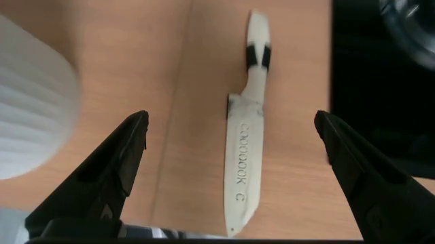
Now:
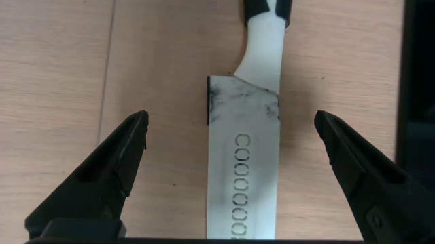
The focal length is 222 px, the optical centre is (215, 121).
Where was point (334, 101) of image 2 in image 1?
[299, 114]
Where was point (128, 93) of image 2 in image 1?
[181, 104]
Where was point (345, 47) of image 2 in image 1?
[305, 84]
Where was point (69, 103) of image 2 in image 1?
[148, 107]
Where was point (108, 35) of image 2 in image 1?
[172, 72]
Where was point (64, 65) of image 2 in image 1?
[147, 87]
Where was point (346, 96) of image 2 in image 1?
[306, 111]
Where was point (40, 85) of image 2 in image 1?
[133, 97]
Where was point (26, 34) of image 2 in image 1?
[128, 70]
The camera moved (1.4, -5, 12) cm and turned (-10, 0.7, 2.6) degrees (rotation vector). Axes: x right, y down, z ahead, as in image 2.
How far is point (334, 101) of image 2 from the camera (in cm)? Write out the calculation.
In image 1: (299, 114)
Lens distortion: small
Without the rotation = (299, 114) rotated by (10, -0.7, -2.6) degrees = (296, 71)
Parallax in x = 296 − 334 = -38 px
Pixels from centre = 296 − 215 = 81 px
Depth = (focal length × move right − pixels from centre × move ahead) ÷ parallax = (222 × 1.4 − 81 × 12) ÷ (-38) = (310.8 − 972) ÷ (-38) = -661.2 ÷ (-38) = 17.4 cm
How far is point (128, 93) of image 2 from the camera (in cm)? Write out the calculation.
In image 1: (181, 104)
Lens distortion: small
Without the rotation = (181, 104) rotated by (10, -0.7, -2.6) degrees = (176, 66)
Parallax in x = 176 − 128 = 48 px
Pixels from centre = 176 − 215 = -39 px
Depth = (focal length × move right − pixels from centre × move ahead) ÷ parallax = (222 × 1.4 − (-39) × 12) ÷ 48 = (310.8 − (-468)) ÷ 48 = 778.8 ÷ 48 = 16.2 cm
